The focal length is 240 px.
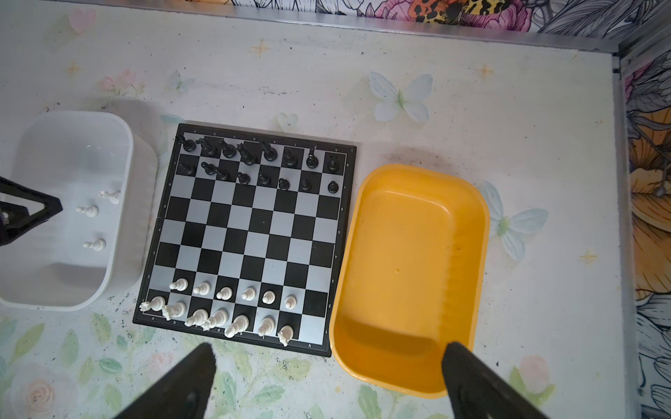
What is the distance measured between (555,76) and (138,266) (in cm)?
70.8

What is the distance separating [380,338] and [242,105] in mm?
403

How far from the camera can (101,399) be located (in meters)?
0.333

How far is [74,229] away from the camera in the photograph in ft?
1.200

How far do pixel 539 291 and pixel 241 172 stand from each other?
0.458 meters

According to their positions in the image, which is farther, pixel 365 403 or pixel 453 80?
pixel 453 80

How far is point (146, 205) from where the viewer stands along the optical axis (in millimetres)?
350

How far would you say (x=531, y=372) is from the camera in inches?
12.71

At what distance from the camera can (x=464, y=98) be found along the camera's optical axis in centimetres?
38.3

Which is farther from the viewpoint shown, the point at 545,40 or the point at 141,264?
the point at 545,40

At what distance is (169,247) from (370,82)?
39.7cm

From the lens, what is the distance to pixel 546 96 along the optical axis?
0.380 m

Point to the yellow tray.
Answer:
(410, 276)

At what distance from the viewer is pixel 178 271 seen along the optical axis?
338 mm

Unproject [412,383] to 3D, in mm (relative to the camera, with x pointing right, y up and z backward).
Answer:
(98, -178, -275)

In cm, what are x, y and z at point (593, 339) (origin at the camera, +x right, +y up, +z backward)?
(36.9, -15.4, -32.7)

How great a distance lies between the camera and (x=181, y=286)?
0.326m

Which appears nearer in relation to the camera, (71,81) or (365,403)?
(365,403)
